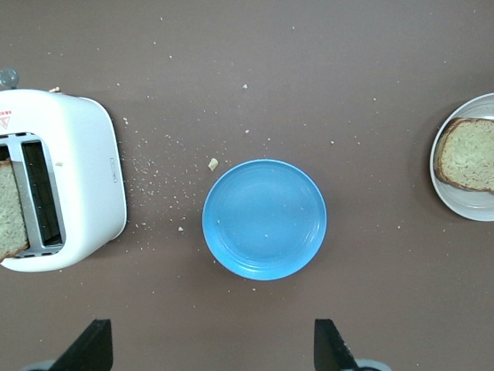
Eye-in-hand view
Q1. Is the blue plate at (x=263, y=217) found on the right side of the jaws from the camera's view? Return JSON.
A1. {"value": true}

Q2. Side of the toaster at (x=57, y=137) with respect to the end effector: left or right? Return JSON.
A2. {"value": "left"}

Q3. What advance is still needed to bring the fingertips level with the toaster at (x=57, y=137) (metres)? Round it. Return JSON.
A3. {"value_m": 0.24}

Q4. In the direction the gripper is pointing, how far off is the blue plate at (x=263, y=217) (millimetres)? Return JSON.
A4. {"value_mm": 400}

